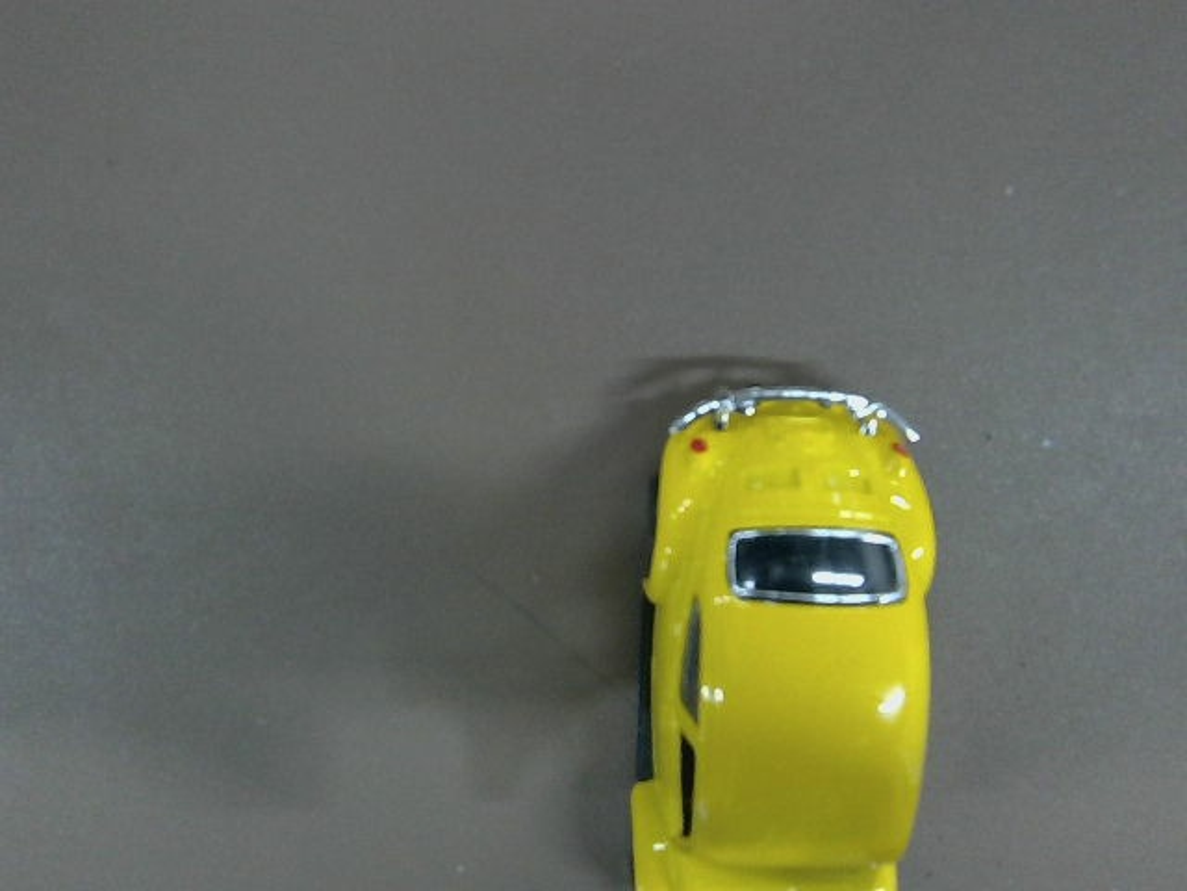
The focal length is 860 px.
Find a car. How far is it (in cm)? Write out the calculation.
Pixel: (796, 687)
Edge pixels: (650, 635), (930, 652)
Size in the image = √((930 - 650)² + (652 - 635)²) = 281 px
True size ≈ 4.3 cm
Distance = focal length × true size / size in the image = 860 × 4.3 / 281 = 13.2 cm
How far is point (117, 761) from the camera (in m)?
0.170
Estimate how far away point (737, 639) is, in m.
0.124
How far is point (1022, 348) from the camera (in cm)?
15.1
